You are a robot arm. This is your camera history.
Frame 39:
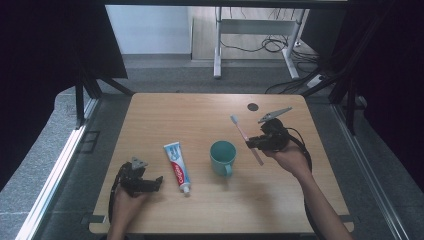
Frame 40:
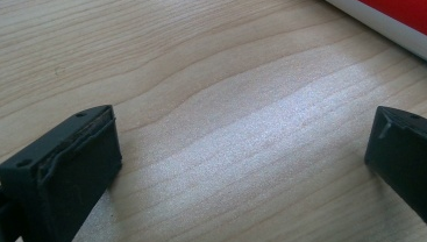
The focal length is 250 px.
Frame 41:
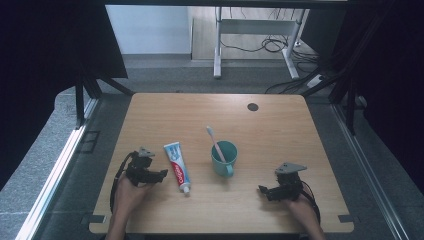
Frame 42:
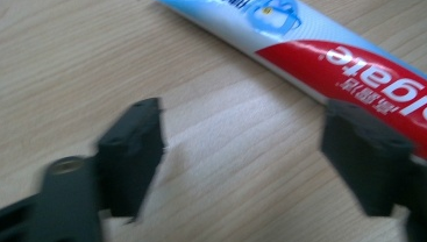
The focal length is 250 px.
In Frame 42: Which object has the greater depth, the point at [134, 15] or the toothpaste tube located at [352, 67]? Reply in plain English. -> Probably the point at [134, 15].
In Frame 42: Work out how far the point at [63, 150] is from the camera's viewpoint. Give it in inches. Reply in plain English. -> That's 5.3 inches.
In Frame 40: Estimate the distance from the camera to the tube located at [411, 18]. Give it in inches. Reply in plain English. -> It's 3.9 inches away.
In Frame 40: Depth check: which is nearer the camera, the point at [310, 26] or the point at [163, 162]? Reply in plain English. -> The point at [163, 162] sits closer.
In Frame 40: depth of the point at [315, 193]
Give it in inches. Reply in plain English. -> I'd say 3.6 inches.
